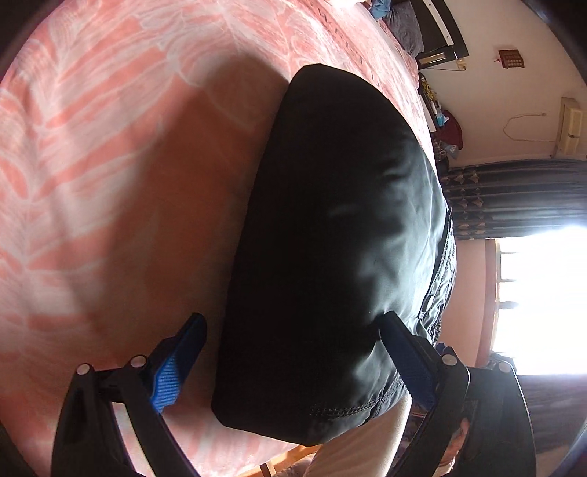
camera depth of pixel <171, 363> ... 2.7 inches.
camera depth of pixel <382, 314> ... 4.2 inches.
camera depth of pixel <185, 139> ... 3.8 inches.
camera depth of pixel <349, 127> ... 4.6 inches.
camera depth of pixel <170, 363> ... 2.7 inches.
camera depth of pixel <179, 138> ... 3.7 inches.
